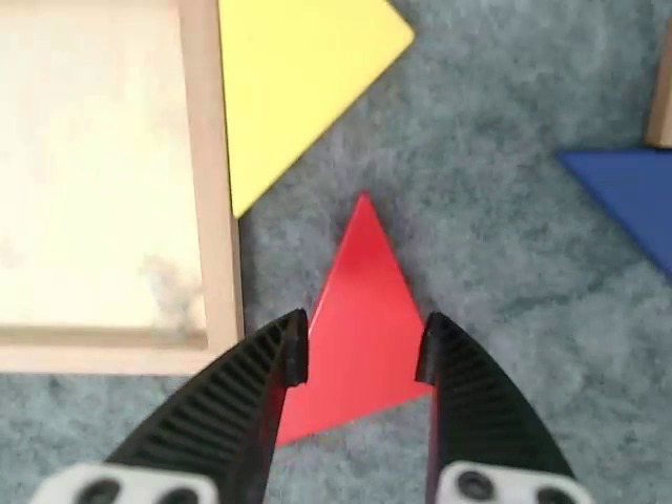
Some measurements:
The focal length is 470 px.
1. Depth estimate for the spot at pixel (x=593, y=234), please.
Depth: 0.145 metres.
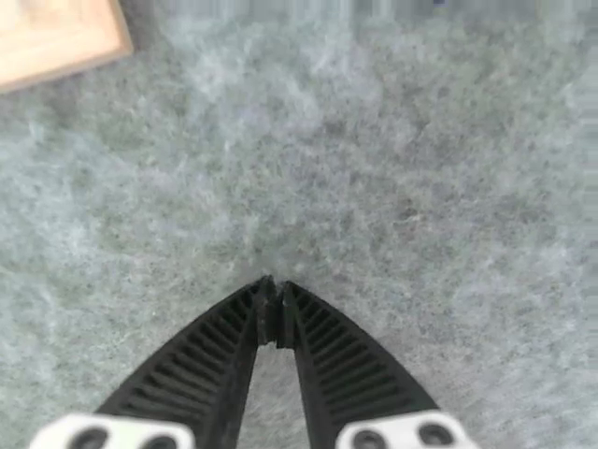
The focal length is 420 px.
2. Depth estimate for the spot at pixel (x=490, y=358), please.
Depth: 0.137 metres.
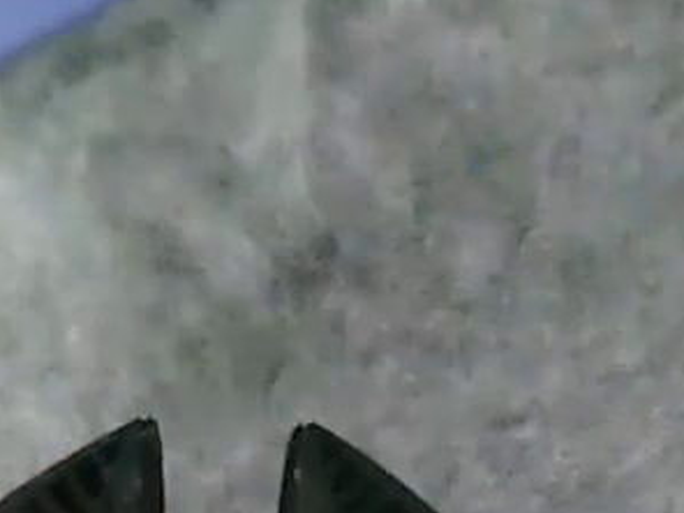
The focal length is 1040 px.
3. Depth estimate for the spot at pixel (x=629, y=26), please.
Depth: 0.119 metres.
